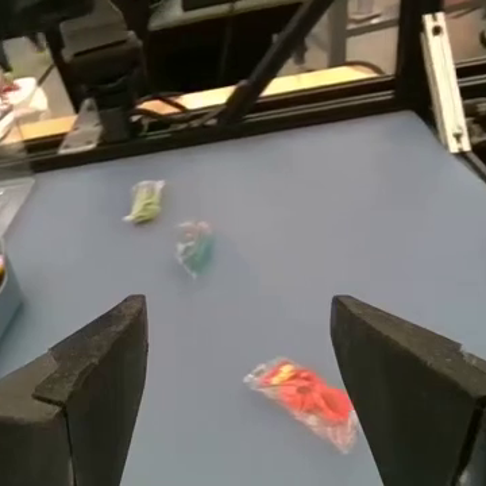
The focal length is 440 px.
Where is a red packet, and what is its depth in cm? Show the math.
Position in the image: (315, 402)
Edge pixels: (262, 365), (355, 430)
Size in the image = √((355 - 262)² + (430 - 365)²) = 113 px
Actual size ≈ 6.7 cm
Distance from the camera = focal length · actual size / size in the image = 440 · 6.7 / 113 = 26.1 cm
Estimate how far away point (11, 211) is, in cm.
50.1
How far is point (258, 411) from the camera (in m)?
0.268
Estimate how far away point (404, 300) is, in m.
0.311
